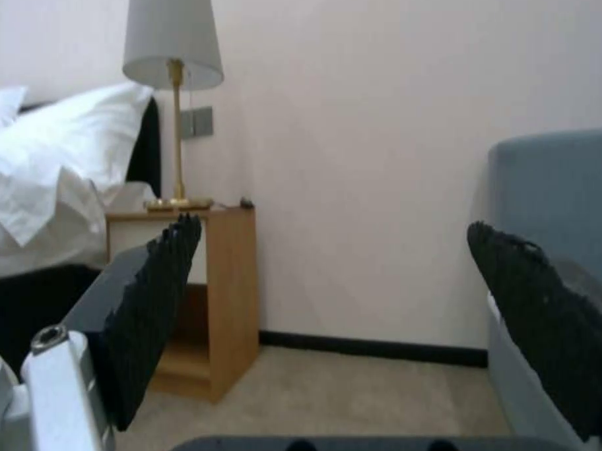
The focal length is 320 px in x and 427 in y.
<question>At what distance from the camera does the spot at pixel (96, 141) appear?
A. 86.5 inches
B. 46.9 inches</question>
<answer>B. 46.9 inches</answer>
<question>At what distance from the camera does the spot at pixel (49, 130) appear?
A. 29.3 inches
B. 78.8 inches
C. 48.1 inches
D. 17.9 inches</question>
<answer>C. 48.1 inches</answer>
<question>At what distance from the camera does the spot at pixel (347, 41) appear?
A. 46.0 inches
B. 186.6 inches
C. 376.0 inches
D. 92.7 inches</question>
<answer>A. 46.0 inches</answer>
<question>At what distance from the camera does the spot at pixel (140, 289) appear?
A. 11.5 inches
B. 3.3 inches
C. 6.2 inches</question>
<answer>B. 3.3 inches</answer>
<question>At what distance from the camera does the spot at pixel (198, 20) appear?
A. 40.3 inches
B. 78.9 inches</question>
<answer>A. 40.3 inches</answer>
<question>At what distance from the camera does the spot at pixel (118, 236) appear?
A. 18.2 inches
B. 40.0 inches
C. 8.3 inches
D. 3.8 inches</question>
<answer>B. 40.0 inches</answer>
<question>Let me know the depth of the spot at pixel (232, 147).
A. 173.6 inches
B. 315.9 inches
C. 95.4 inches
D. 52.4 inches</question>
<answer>D. 52.4 inches</answer>
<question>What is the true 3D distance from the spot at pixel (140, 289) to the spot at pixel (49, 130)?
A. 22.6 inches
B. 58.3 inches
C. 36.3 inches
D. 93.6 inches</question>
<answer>B. 58.3 inches</answer>
